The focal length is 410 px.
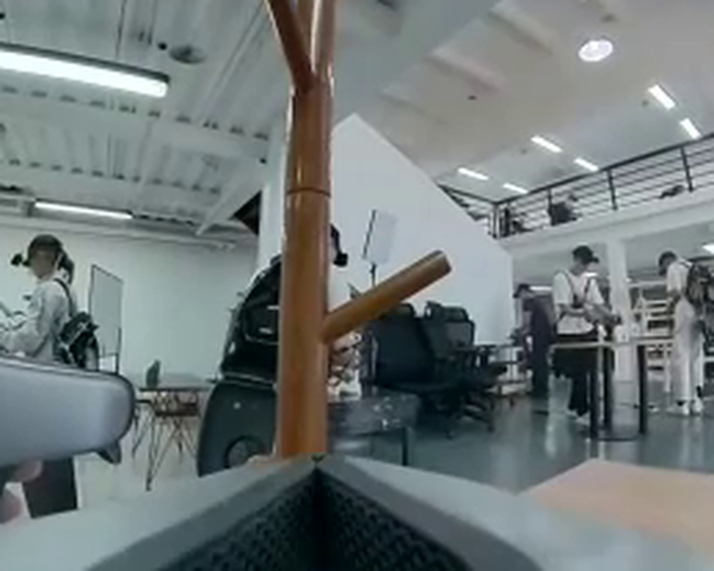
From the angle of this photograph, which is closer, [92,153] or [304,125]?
[304,125]

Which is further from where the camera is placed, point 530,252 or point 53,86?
point 530,252

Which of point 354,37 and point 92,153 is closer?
point 354,37

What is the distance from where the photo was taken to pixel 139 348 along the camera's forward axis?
498.0cm

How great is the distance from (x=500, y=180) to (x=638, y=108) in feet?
8.52

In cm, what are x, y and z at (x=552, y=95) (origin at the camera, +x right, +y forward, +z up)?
(308.7, 586.0, 291.1)

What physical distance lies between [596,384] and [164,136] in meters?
4.21

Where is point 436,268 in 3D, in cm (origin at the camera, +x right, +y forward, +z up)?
(5.0, 26.1, 1.0)

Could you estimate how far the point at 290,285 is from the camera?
10.15 inches

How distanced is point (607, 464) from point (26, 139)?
16.725ft

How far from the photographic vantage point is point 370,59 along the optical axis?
2.27 m

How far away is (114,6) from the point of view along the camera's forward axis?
1.84 m

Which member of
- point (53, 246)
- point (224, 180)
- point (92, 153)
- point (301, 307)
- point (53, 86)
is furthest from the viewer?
point (224, 180)

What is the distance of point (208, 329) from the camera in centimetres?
542.8

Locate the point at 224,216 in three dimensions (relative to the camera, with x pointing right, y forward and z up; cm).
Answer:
(-158.5, 478.4, 82.8)

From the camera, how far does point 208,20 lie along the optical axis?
2068 millimetres

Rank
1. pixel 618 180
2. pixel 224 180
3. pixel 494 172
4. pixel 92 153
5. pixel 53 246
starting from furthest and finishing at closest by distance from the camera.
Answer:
pixel 494 172 > pixel 618 180 > pixel 224 180 > pixel 92 153 > pixel 53 246

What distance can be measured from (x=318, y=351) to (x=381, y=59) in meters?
2.38

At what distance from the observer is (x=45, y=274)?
73.89 inches

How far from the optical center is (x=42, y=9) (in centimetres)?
174.3

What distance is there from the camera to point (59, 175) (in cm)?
418.2

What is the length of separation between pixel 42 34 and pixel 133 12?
70.4cm

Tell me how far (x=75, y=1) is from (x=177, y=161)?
7.707ft
